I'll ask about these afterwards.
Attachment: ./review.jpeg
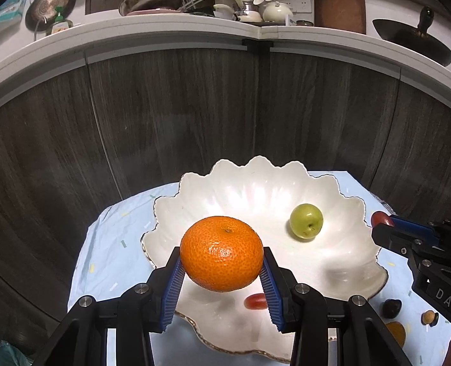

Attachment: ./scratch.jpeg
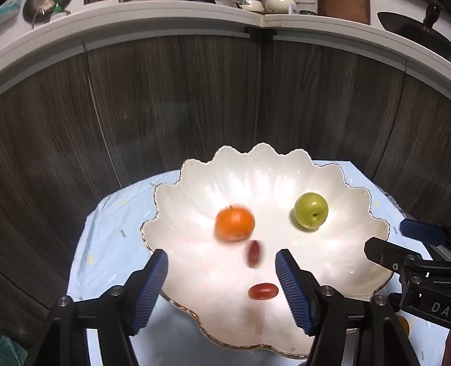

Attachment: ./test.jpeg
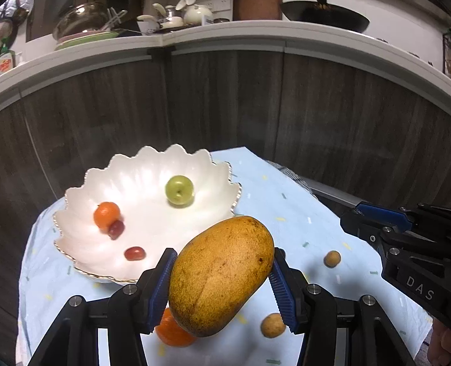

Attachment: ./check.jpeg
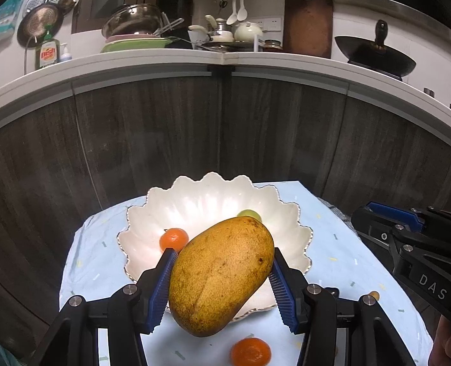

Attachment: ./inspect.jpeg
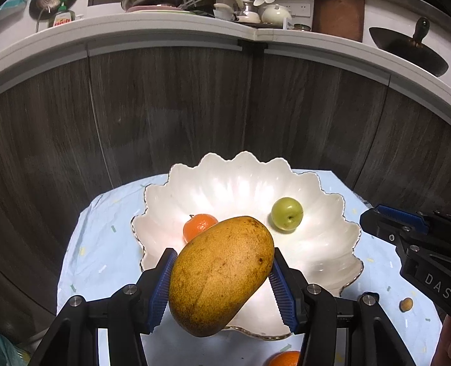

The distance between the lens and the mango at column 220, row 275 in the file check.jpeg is 8.4 cm.
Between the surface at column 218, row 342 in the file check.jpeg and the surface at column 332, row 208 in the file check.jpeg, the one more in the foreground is the surface at column 218, row 342 in the file check.jpeg.
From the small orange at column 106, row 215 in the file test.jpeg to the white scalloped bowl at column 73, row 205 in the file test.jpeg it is 7.4 cm.
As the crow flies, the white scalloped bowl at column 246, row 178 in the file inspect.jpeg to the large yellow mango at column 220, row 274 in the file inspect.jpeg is 25.9 cm.
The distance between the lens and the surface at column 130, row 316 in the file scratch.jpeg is 5.6 cm.
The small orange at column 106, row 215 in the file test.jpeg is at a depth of 25.0 cm.
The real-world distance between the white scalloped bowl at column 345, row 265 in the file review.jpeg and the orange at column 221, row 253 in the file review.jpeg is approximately 20.6 cm.
